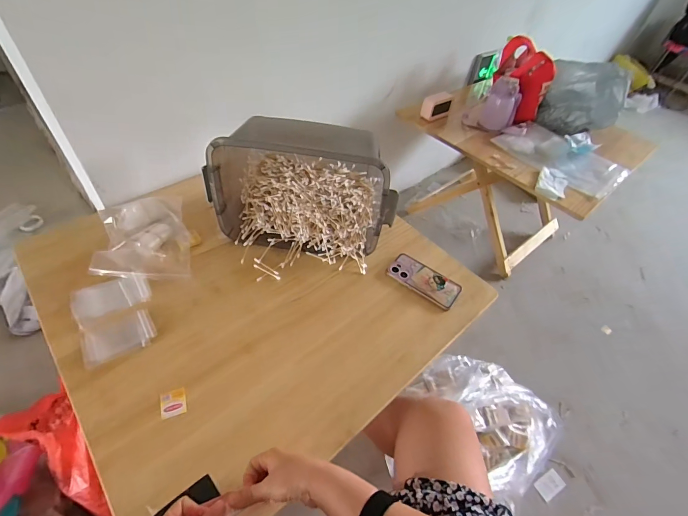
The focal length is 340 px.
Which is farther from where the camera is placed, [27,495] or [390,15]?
[390,15]

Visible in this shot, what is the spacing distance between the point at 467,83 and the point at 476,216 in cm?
66.3

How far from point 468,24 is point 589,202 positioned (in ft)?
3.00

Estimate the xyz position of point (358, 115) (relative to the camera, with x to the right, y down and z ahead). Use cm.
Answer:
(5.8, -55.5, 133.6)

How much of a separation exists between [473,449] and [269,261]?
0.54 m

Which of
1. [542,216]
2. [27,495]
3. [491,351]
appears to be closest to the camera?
[27,495]

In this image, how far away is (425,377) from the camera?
1.18 meters

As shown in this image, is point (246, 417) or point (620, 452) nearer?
point (246, 417)

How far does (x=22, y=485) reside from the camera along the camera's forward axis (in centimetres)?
74.3

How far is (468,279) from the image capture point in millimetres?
804

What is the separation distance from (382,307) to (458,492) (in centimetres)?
33.7

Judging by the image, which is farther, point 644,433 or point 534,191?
point 644,433

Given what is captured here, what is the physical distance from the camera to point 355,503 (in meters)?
0.38

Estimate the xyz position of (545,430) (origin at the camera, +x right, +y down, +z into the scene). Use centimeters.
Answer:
(63.2, 54.1, 107.6)

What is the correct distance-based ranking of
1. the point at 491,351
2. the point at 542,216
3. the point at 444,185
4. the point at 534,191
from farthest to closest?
the point at 444,185
the point at 542,216
the point at 491,351
the point at 534,191

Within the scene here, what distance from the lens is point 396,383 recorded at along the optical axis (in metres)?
0.63

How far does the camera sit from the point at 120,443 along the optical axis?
20.60 inches

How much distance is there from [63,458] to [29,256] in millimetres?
426

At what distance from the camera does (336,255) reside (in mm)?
795

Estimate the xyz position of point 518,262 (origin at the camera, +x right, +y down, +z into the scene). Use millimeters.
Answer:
(799, 19, 1572)

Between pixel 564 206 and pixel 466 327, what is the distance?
650 mm

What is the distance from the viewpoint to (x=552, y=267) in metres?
1.72

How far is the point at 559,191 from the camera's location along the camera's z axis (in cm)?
113.5
